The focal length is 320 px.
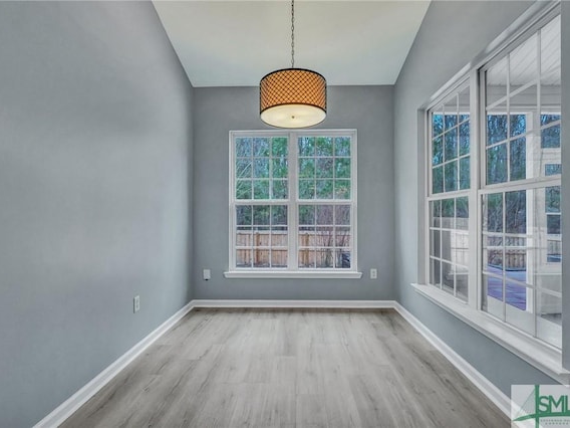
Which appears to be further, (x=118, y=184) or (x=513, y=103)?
(x=118, y=184)

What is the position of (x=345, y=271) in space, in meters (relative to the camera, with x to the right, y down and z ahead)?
(0.77, 0.73, 4.05)

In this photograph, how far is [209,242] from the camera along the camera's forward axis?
4120 mm

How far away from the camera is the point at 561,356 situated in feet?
4.99

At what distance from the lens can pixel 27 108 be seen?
163 centimetres

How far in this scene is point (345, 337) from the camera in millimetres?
3035

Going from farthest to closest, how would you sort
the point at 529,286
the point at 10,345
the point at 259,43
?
the point at 259,43
the point at 529,286
the point at 10,345

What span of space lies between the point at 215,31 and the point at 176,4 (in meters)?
0.43

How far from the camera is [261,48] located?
3508 millimetres

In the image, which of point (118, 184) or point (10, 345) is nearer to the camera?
point (10, 345)

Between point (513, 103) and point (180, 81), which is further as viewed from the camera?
point (180, 81)

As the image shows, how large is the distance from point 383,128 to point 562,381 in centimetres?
319

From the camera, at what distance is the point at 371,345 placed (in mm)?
2840

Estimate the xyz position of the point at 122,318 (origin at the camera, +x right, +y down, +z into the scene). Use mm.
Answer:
(-1237, 802, 2490)

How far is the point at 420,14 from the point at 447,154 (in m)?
1.40

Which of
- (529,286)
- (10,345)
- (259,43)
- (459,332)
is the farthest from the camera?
(259,43)

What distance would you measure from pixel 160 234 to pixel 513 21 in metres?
3.13

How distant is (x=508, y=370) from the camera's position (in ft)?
6.02

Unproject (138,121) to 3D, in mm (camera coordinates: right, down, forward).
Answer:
(-1234, -786, 2753)

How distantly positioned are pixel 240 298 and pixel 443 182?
270cm

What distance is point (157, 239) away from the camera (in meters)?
3.07

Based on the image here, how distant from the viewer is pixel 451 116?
9.15ft

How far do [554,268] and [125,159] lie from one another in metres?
2.90
